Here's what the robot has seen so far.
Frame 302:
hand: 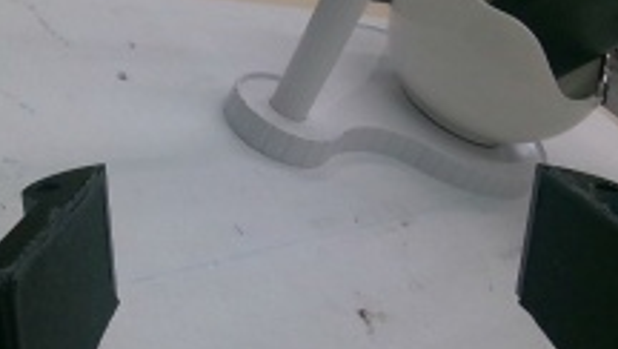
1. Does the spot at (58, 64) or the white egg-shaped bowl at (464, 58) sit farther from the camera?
white egg-shaped bowl at (464, 58)
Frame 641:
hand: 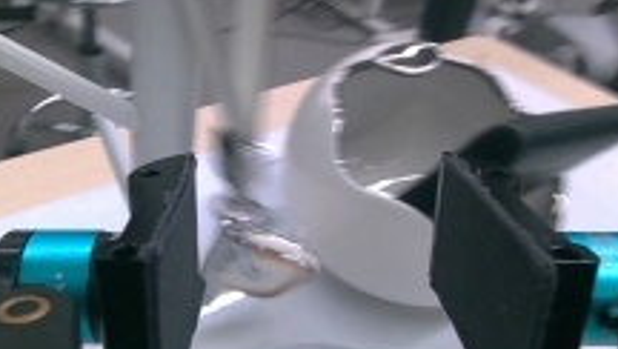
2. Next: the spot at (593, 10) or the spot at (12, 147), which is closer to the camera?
spot at (12, 147)
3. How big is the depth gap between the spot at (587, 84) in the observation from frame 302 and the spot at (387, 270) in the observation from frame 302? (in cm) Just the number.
11.0
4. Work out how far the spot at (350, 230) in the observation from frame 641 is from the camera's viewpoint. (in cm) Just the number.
26.7
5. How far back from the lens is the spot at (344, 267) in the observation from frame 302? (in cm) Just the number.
25.6
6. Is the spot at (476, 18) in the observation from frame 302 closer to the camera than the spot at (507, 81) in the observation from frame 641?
yes
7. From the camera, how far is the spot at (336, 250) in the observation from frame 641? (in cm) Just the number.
28.0
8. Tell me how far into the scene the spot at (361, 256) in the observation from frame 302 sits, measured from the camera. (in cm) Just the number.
26.7
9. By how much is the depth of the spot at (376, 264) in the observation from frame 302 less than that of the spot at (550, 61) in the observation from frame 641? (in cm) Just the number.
162.6
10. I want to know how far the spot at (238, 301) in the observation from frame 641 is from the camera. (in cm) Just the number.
29.4
